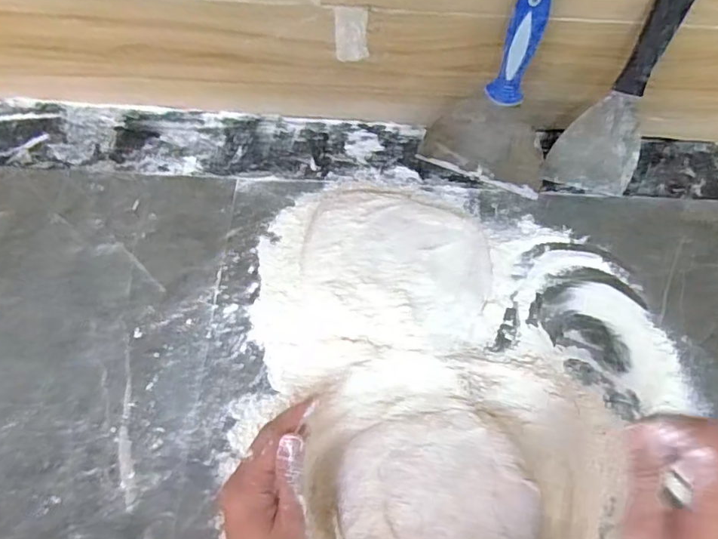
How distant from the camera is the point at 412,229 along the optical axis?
0.566 m

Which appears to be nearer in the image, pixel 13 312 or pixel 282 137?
pixel 13 312

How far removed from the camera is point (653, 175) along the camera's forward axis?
0.645 m

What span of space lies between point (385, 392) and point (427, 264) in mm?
131

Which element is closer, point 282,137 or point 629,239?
point 629,239

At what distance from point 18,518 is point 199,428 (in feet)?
0.525

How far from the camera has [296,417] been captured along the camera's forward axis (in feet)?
1.512

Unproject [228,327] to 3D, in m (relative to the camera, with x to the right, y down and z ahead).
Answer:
(-0.132, 0.059, 0.573)

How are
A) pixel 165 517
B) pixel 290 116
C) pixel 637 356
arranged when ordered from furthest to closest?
pixel 290 116, pixel 637 356, pixel 165 517

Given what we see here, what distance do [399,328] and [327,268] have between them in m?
0.093

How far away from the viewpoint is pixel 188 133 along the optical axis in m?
0.682

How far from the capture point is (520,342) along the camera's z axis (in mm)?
561

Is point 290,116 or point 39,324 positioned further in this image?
point 290,116

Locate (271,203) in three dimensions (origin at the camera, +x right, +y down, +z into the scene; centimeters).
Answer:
(-9.8, -7.5, 63.2)

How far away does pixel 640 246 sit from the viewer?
60.0 centimetres

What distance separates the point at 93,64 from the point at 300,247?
0.327 metres

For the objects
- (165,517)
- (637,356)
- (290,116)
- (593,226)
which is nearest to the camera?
(165,517)

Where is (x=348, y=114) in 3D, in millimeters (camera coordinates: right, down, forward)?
(-12, -194, 689)

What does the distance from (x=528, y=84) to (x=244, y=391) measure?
1.410 feet

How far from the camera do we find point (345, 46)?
0.574 meters

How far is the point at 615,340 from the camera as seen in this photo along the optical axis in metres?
0.561

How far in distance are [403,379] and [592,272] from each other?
24.8 cm

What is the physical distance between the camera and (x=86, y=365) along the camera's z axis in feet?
1.809
